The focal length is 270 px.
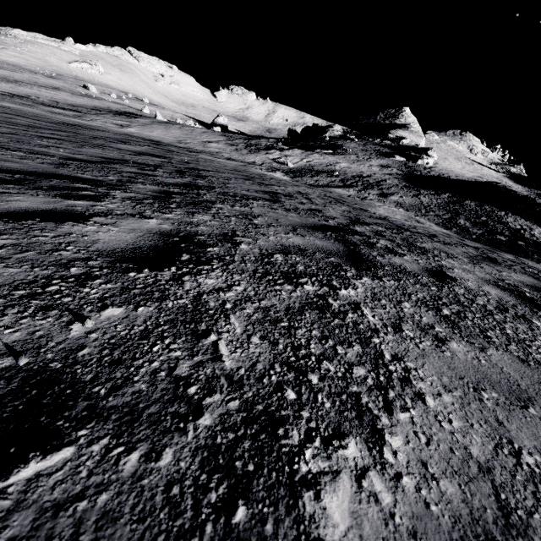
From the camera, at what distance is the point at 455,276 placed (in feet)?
11.6

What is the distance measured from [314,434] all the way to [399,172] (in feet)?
131

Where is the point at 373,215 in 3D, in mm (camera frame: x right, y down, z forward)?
(3901, -2103, 10273)

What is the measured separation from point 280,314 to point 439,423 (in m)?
0.85

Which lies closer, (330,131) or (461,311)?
(461,311)

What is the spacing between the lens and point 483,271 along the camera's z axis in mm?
4395

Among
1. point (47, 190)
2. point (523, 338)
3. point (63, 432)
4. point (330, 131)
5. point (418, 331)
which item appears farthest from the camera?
point (330, 131)

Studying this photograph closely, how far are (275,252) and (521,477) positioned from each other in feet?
6.97

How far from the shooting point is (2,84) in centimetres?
3247

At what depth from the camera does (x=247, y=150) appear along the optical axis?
2964 centimetres

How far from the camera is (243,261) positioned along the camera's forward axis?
2.21 m

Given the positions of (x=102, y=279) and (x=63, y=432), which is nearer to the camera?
(x=63, y=432)

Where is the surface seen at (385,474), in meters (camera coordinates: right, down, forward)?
(0.33, 0.59, 0.79)

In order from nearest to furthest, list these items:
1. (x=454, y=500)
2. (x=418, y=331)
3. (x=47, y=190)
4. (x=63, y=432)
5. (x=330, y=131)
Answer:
(x=63, y=432) → (x=454, y=500) → (x=418, y=331) → (x=47, y=190) → (x=330, y=131)

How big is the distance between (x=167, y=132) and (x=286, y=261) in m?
32.4

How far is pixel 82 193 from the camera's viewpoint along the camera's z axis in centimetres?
307

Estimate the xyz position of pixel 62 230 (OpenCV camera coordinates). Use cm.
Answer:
(-149, -29, 194)

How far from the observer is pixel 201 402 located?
0.87 metres

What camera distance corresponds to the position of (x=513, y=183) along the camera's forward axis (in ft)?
164

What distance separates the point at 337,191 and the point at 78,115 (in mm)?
25794

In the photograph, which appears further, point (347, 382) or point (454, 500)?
point (347, 382)

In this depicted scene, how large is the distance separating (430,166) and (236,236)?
48.8 metres

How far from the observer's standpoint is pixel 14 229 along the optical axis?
177 cm
